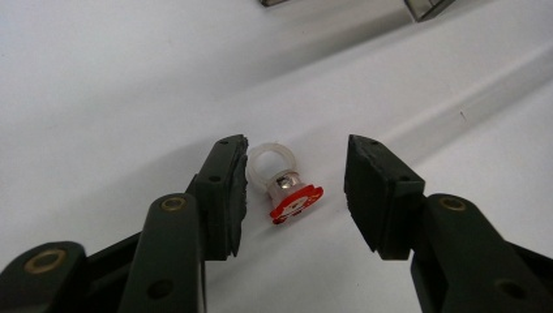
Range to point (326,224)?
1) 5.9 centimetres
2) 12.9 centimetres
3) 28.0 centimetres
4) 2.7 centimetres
2)
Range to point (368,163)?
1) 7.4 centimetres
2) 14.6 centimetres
1)
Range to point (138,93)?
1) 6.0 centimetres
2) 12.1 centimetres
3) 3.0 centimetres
2)
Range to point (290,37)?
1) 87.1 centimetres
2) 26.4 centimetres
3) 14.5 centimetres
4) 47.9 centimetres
3)
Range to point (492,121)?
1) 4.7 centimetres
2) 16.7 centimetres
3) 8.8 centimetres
2)
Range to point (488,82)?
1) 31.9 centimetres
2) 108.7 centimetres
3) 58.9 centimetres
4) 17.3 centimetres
4)
